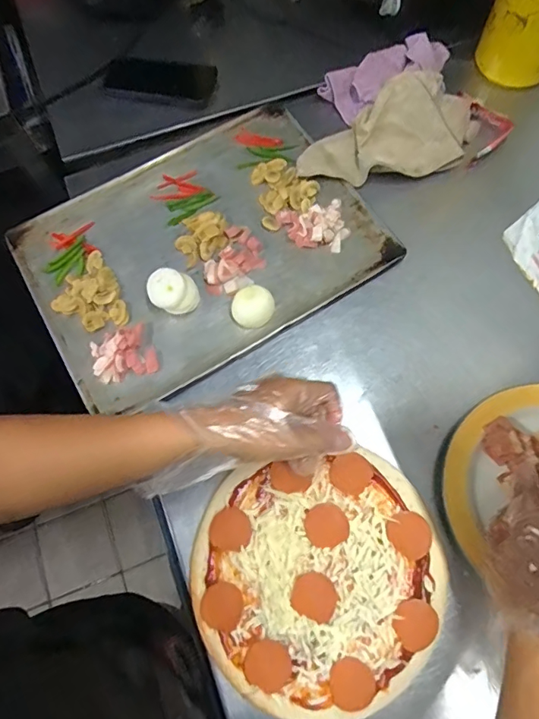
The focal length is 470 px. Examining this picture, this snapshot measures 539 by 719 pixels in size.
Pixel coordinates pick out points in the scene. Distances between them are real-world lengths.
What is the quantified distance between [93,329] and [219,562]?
32.3cm

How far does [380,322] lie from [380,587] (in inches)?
11.91

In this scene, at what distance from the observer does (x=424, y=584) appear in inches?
19.19

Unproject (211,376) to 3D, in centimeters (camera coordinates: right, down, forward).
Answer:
(-7.2, 2.1, 58.5)

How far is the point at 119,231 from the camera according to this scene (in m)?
0.669

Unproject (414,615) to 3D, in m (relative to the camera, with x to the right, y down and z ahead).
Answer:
(0.145, 0.255, 0.478)

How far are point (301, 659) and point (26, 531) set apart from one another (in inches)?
48.62

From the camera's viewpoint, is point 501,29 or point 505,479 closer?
point 505,479

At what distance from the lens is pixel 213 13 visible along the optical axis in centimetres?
86.5

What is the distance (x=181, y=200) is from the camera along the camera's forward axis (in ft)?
2.246

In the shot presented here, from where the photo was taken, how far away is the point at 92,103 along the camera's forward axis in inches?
32.21

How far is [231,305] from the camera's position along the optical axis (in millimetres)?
602

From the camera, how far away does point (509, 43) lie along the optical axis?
701mm

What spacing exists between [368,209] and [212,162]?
0.797 ft

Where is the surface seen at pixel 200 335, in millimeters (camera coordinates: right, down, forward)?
(-88, -31, 608)

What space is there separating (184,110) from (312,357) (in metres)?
0.450

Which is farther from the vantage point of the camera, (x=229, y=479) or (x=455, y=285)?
(x=455, y=285)

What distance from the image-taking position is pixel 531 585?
1.308 ft

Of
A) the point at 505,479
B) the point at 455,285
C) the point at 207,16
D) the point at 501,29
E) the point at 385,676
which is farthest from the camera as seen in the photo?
the point at 207,16

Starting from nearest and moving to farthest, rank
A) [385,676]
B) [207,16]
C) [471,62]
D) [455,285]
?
[385,676] < [455,285] < [471,62] < [207,16]

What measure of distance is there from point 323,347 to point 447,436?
0.584ft

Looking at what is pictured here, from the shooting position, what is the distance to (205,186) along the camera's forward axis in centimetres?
69.1

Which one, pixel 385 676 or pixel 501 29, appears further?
pixel 501 29
